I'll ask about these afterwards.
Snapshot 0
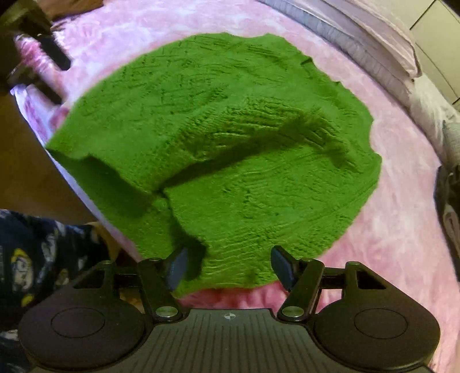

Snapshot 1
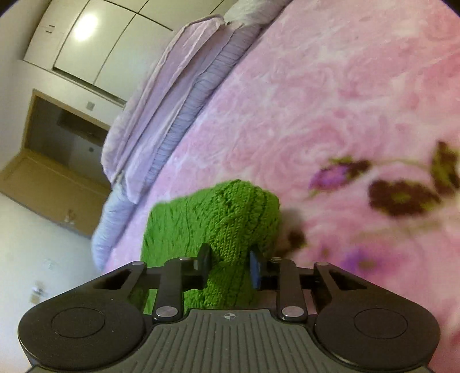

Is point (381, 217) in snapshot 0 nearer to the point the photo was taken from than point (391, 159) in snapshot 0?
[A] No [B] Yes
[B] Yes
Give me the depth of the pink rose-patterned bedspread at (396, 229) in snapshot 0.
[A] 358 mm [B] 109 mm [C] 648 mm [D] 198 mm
[A] 358 mm
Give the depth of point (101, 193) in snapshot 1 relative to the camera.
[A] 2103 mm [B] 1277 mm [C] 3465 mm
[A] 2103 mm
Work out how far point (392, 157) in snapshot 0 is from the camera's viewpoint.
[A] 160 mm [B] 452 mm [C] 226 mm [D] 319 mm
[B] 452 mm
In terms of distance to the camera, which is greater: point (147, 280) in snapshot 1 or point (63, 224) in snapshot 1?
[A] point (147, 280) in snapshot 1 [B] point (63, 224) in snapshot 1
[B] point (63, 224) in snapshot 1
